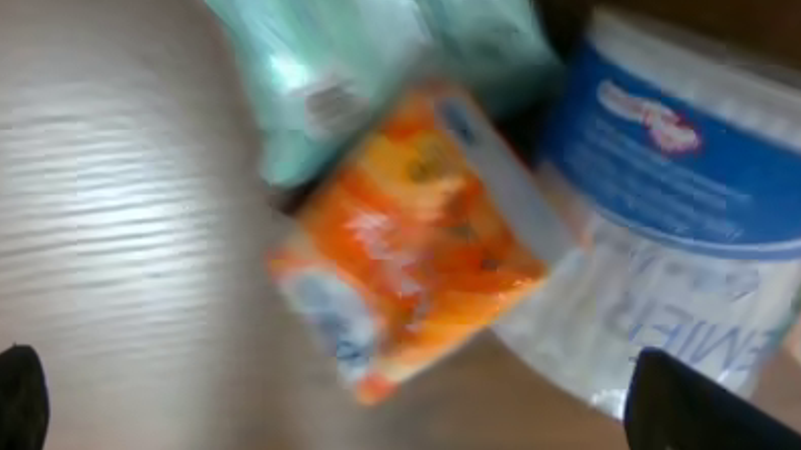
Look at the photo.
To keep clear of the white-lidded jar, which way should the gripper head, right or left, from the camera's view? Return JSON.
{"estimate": "left"}

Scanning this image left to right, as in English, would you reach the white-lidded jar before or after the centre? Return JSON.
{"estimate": "after"}

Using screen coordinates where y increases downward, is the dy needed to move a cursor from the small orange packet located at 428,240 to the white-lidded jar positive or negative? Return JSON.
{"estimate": "negative"}

